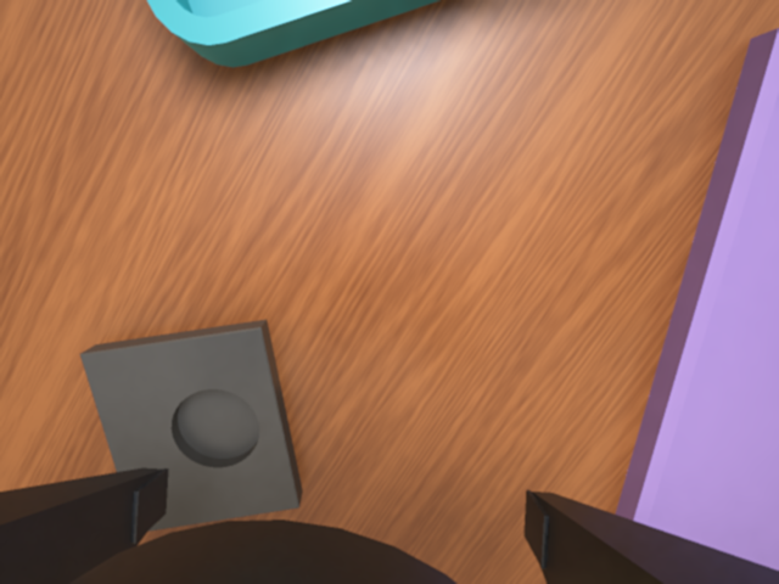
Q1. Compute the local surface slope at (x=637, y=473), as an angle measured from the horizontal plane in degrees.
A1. 90

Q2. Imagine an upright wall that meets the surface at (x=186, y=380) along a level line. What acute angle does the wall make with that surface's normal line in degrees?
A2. 0

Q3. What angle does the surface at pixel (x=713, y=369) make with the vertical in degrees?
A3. 90

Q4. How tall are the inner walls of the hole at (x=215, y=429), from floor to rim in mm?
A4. 6

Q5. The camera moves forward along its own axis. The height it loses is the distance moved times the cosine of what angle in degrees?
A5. 13

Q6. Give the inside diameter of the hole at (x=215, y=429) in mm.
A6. 31

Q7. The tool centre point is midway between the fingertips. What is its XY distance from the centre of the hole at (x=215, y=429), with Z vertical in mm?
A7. 47

